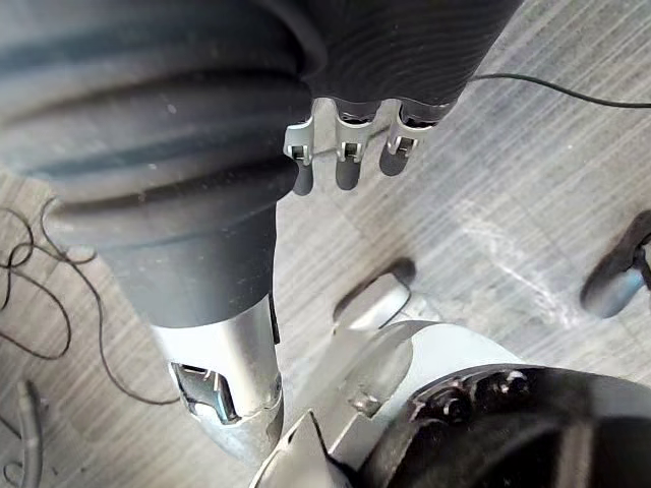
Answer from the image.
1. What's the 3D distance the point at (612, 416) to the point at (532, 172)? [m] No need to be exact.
0.56 metres
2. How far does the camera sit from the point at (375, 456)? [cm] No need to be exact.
10 centimetres
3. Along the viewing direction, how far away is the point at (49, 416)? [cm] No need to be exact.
90 centimetres
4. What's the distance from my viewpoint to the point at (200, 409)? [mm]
66 millimetres
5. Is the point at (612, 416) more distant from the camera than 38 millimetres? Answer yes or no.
yes
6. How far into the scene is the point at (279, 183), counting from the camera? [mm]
59 millimetres
